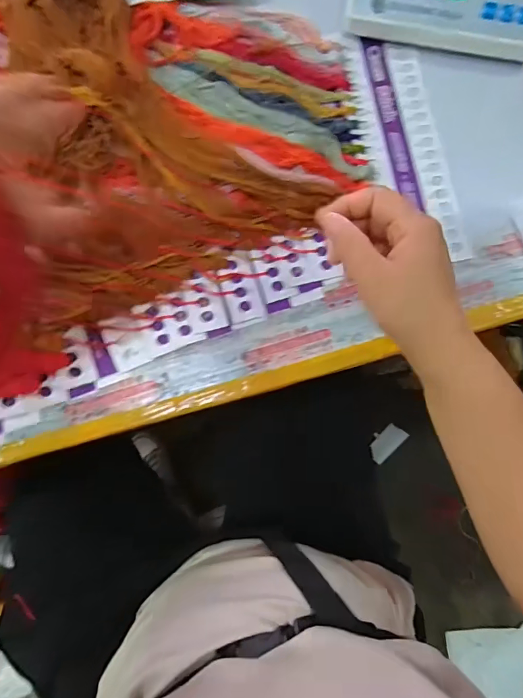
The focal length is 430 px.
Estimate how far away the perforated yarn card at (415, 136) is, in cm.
41.3
